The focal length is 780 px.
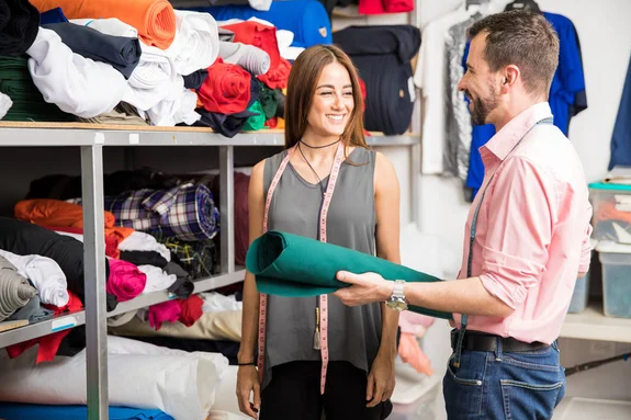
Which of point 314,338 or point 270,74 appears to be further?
point 270,74

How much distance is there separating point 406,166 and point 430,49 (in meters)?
0.75

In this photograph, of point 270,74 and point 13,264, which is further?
point 270,74

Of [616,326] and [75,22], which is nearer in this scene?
[75,22]

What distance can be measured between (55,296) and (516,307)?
142 centimetres

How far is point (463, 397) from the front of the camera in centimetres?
166

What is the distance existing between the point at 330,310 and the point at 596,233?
2439 millimetres

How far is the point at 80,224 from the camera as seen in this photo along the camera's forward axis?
295cm

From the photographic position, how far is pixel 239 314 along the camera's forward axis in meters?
3.34

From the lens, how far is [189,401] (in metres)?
2.67

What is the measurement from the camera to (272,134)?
330 centimetres

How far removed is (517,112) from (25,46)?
4.08ft

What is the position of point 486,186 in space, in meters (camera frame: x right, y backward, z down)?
(0.35, -1.61, -0.05)

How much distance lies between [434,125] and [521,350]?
3.28 m

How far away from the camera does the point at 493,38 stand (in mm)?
1624

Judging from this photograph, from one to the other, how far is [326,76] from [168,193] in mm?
1231

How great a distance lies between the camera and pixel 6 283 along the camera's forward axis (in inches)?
86.4

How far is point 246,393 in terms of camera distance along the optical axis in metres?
2.18

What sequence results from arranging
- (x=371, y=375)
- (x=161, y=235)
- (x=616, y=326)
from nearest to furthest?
1. (x=371, y=375)
2. (x=161, y=235)
3. (x=616, y=326)

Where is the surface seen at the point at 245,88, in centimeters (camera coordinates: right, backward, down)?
(-26, -294, -46)

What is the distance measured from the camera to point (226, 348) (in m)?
3.41

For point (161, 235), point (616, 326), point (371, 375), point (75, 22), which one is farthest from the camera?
point (616, 326)

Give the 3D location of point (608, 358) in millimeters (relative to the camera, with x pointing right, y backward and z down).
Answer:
(1717, -4603, 868)
